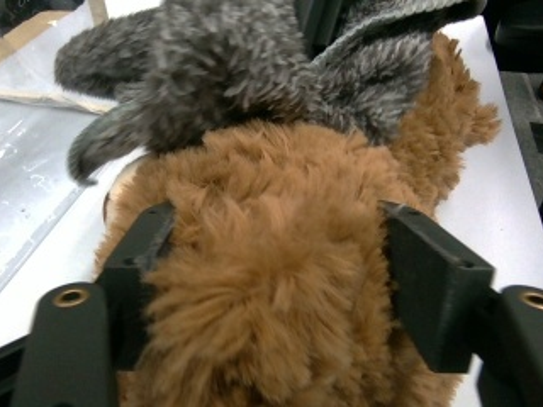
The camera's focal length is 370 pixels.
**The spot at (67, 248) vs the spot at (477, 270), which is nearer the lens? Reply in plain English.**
The spot at (67, 248) and the spot at (477, 270) differ in depth, and the closer of them is the spot at (477, 270).

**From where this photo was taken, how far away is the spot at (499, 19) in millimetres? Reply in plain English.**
The spot at (499, 19) is at a depth of 375mm.

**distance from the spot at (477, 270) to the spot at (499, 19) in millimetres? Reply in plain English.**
The distance separating the spot at (477, 270) and the spot at (499, 19) is roughly 405mm.

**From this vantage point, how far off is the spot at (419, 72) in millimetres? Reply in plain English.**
The camera sees the spot at (419, 72) at a depth of 148mm.

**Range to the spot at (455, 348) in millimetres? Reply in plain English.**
The spot at (455, 348) is at a depth of 74mm.

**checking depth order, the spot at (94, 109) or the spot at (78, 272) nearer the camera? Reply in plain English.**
Of the spot at (94, 109) and the spot at (78, 272), the shallower in depth is the spot at (78, 272).

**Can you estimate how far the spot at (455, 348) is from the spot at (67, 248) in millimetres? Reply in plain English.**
The actual distance between the spot at (67, 248) and the spot at (455, 348) is close to 222mm.

